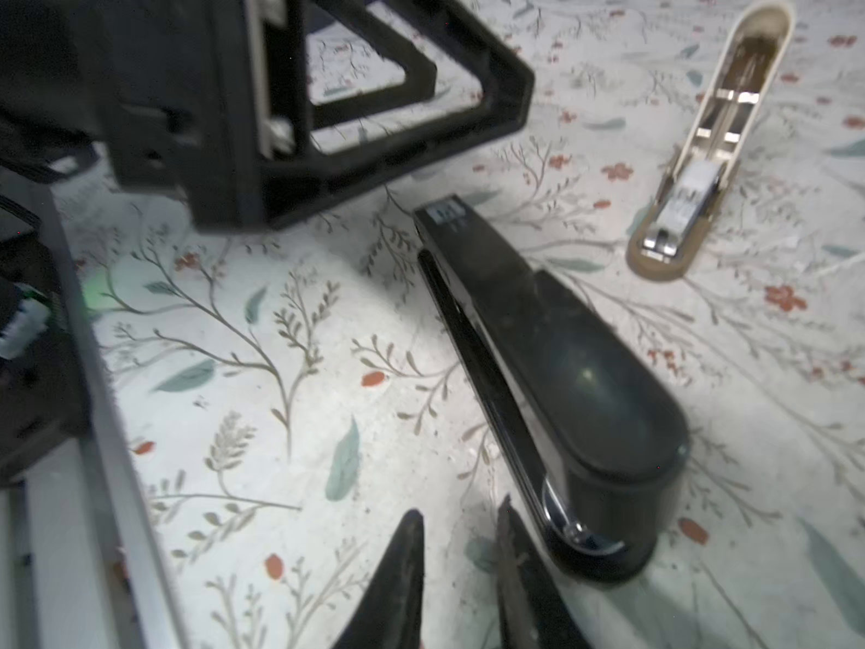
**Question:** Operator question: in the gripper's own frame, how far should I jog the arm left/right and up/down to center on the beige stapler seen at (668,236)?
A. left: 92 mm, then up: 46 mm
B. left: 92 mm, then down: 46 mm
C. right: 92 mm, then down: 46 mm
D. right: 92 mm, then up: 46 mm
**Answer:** D

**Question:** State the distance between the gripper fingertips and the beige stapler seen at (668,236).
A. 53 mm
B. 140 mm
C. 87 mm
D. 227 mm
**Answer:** B

